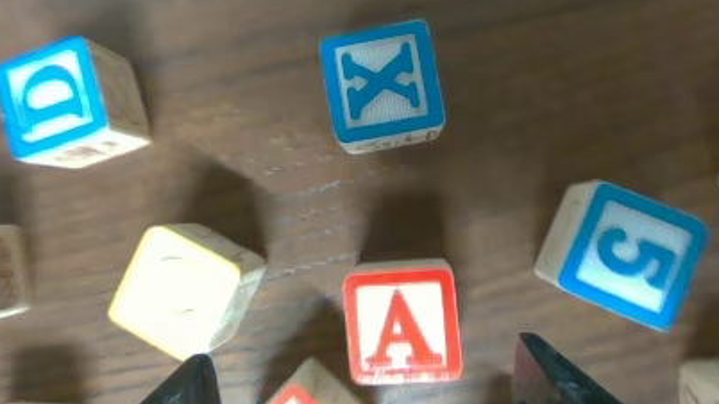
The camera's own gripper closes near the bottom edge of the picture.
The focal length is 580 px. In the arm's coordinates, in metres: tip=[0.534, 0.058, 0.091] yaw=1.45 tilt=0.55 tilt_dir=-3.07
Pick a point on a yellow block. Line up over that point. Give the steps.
Yellow block: at (194, 276)
Where the gripper would land: (374, 339)
Error right in the picture ≈ -0.050 m
Error up in the picture ≈ 0.016 m
Picture right, in the arm's axes = (cos(yaw), sin(yaw)) = (cos(1.45), sin(1.45)) = (0.121, 0.993)
Picture up, in the arm's axes = (-sin(yaw), cos(yaw)) = (-0.993, 0.121)
Move = error right × picture right + error up × picture up = -0.050 × (0.121, 0.993) + 0.016 × (-0.993, 0.121) = (-0.022, -0.048) m
Goal = tip + move = (0.534, 0.058) + (-0.022, -0.048) = (0.512, 0.010) m
Distance to move = √((-0.022)² + (-0.048)²) = 0.053 m
Already lined up (within 0.02 m)? 0.053 ≥ 0.02, so no
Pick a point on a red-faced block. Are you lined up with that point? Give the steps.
Red-faced block: at (399, 295)
Where the gripper would land: (374, 339)
Error right in the picture ≈ 0.007 m
Error up in the picture ≈ 0.012 m
Picture right, in the arm's axes = (cos(yaw), sin(yaw)) = (cos(1.45), sin(1.45)) = (0.121, 0.993)
Picture up, in the arm's axes = (-sin(yaw), cos(yaw)) = (-0.993, 0.121)
Move = error right × picture right + error up × picture up = 0.007 × (0.121, 0.993) + 0.012 × (-0.993, 0.121) = (-0.011, 0.008) m
Goal = tip + move = (0.534, 0.058) + (-0.011, 0.008) = (0.523, 0.066) m
Distance to move = √((-0.011)² + 0.008²) = 0.014 m
Lined up (within 0.02 m)? 0.014 < 0.02, so yes
